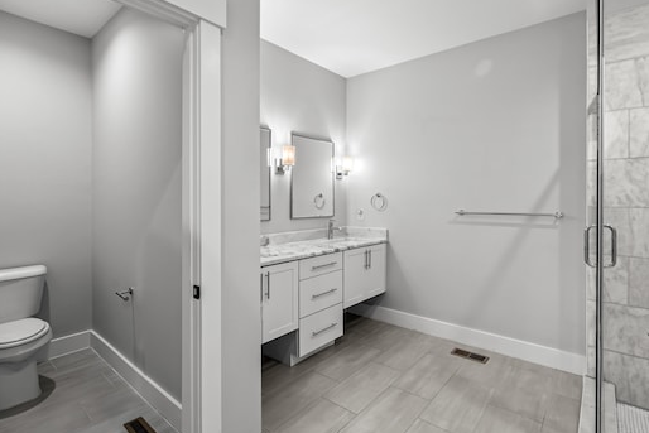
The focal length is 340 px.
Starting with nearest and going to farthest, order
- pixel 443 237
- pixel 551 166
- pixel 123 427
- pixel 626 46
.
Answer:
pixel 626 46 → pixel 123 427 → pixel 551 166 → pixel 443 237

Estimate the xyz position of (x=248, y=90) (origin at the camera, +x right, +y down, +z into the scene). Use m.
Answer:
(-0.33, -0.56, 1.50)

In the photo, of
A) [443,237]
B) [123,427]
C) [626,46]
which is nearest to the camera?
[626,46]

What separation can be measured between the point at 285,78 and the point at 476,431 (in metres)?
2.89

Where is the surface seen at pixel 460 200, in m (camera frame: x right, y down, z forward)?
(1.17, -0.14, 2.80)

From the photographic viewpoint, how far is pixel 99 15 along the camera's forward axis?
7.91 ft

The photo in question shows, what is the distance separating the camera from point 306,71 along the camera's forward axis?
314cm

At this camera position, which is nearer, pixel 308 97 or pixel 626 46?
pixel 626 46

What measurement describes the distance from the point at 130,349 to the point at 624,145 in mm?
3073

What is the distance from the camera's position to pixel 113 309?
8.32ft

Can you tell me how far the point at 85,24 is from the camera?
255 cm

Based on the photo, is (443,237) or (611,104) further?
(443,237)

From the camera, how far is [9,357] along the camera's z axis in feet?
6.66

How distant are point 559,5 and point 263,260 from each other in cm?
263

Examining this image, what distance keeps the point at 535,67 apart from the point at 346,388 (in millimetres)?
2653

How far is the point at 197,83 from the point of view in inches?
52.2

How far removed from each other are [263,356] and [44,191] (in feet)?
6.63

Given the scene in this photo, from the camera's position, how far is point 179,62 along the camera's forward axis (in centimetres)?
174

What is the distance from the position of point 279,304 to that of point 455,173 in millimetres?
1791

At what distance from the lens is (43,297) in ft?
8.69

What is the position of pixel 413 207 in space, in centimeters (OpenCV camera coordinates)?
(84, -9, 310)

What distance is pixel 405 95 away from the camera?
310 cm
